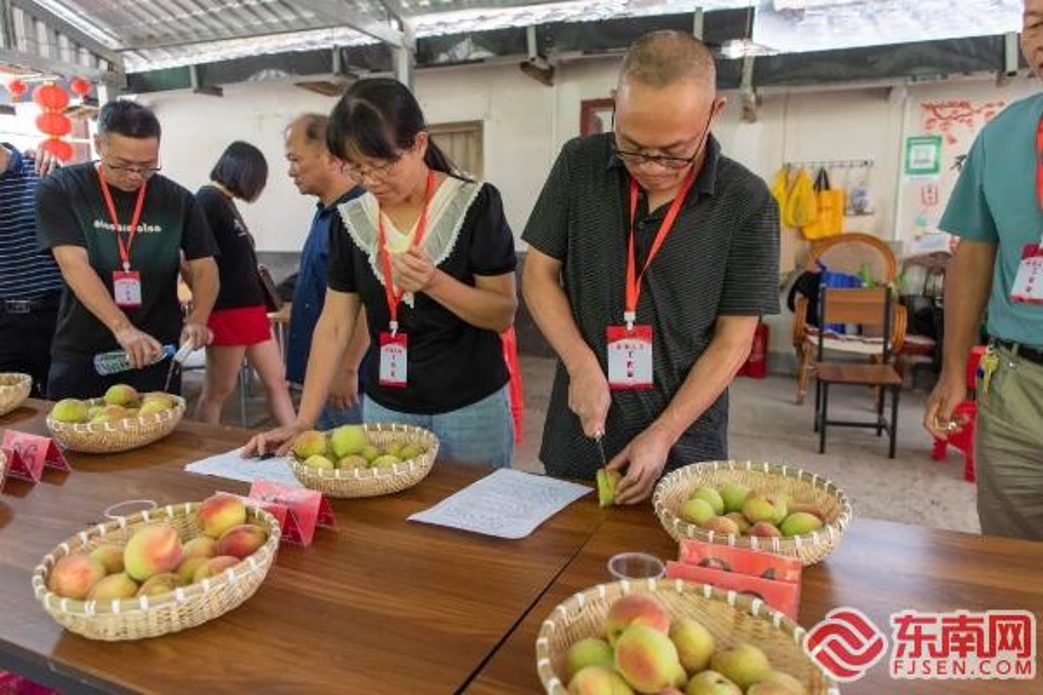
I need to know which of the handwritten note at x=503, y=504 and the lanyard with red strap at x=388, y=256 is farther from the camera.
The lanyard with red strap sits farther back.
the depth at the eyeglasses at x=656, y=158 (m)?
The depth is 1.50 m.
Along the viewing direction, how far away is the fruit basket on table at x=148, y=555 (m)?
1.19 m from the camera.
